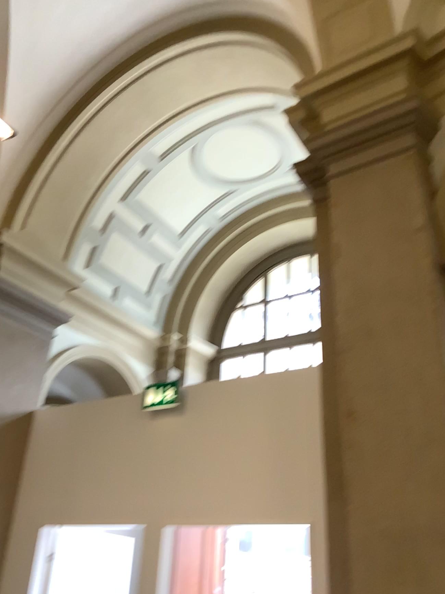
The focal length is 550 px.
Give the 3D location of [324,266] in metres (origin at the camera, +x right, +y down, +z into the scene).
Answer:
(0.65, -0.19, 3.47)

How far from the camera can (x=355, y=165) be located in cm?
342

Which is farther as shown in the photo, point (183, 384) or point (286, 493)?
point (183, 384)

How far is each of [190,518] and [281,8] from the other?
397 centimetres

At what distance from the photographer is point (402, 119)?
132 inches

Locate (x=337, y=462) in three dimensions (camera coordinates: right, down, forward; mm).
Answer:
(606, 868, 2878)

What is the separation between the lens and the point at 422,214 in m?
3.05

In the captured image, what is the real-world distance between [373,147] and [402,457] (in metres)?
1.86

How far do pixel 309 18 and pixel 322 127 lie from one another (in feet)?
3.56

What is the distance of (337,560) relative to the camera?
2.69 meters

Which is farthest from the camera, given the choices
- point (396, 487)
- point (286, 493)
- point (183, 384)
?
point (183, 384)

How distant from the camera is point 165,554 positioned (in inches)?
163

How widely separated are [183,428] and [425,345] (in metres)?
2.40

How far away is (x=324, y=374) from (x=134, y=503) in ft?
7.30

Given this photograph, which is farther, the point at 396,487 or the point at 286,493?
the point at 286,493

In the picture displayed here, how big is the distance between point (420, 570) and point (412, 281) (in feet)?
4.50

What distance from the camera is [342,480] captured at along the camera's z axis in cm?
279

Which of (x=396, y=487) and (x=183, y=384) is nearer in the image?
(x=396, y=487)

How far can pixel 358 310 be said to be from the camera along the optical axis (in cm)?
302

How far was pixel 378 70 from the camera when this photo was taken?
364 centimetres

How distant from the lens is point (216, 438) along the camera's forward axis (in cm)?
430

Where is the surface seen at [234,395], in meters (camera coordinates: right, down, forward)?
(0.10, 0.79, 4.39)

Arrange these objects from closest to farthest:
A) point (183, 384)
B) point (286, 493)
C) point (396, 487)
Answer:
point (396, 487) → point (286, 493) → point (183, 384)
